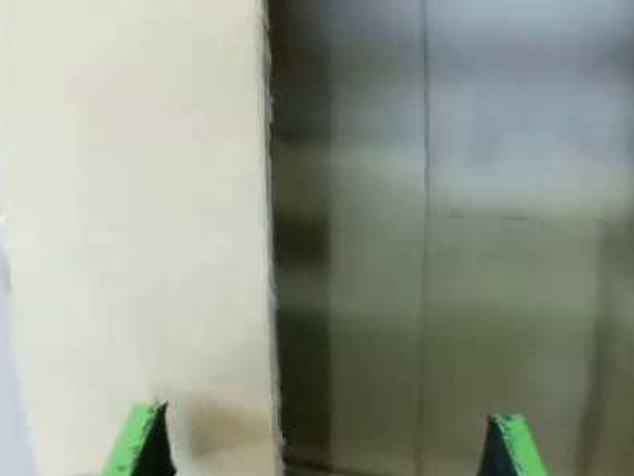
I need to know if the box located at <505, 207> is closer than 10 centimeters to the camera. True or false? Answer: false
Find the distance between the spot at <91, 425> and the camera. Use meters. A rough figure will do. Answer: About 0.18 meters.
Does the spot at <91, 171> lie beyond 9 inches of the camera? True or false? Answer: false
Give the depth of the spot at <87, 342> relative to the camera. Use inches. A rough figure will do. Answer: Depth: 7 inches.
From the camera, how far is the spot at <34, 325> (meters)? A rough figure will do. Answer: I'd say 0.19 meters.
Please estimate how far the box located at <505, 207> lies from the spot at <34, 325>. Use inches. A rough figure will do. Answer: Roughly 7 inches.
